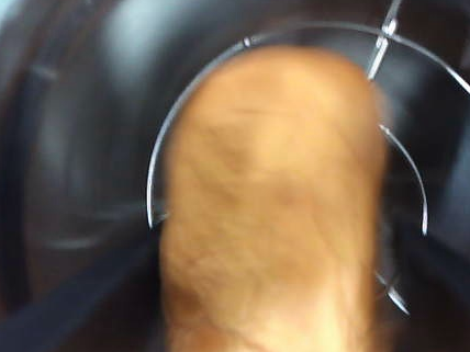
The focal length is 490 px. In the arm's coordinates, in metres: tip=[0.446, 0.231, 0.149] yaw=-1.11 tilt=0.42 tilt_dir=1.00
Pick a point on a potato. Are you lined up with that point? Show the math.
Potato: at (267, 216)
Where the gripper would land: (282, 234)
Gap right in the picture ≈ 0.004 m
Gap up in the picture ≈ 0.012 m
Picture right, in the arm's axes = (cos(yaw), sin(yaw)) = (cos(-1.11), sin(-1.11)) = (0.445, -0.896)
Picture up, in the arm's axes = (-sin(yaw), cos(yaw)) = (0.896, 0.445)
Move = gap right · picture right + gap up · picture up = 0.004 · (0.445, -0.896) + 0.012 · (0.896, 0.445) = (0.013, 0.002) m
Goal = tip + move = (0.446, 0.231) + (0.013, 0.002) = (0.459, 0.233) m
Distance to move = √(0.013² + 0.002²) = 0.013 m
Lined up (within 0.02 m)? 0.013 < 0.02, so yes
